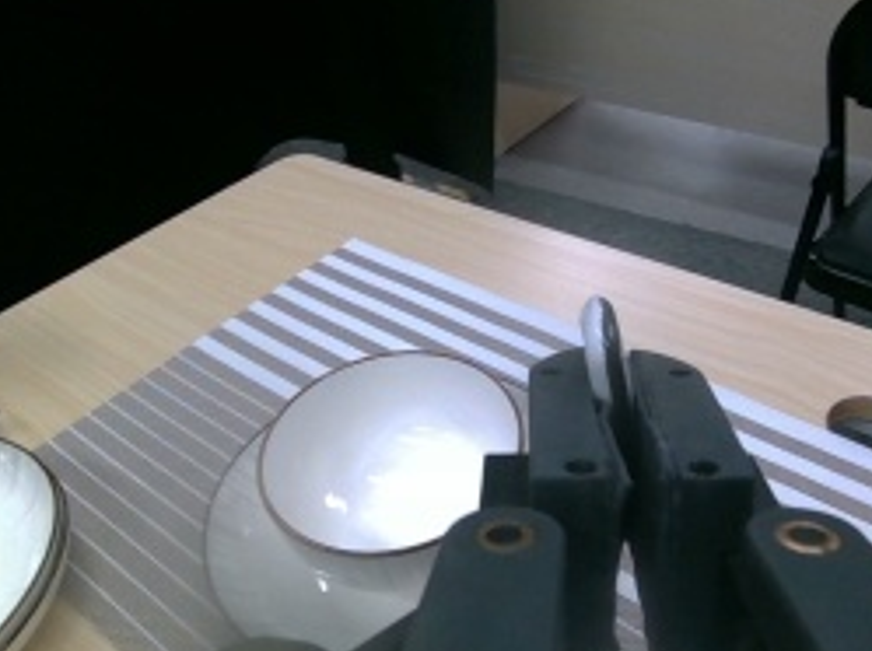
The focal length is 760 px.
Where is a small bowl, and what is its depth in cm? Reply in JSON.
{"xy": [386, 432], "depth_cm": 37.2}
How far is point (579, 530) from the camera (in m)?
0.079
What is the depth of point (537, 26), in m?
1.706
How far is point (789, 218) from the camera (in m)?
1.786
